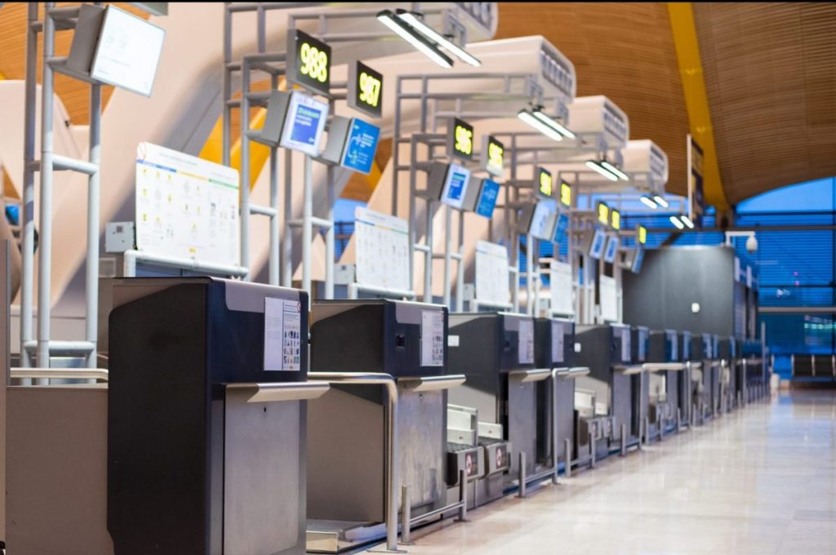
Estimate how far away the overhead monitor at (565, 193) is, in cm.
1771.9
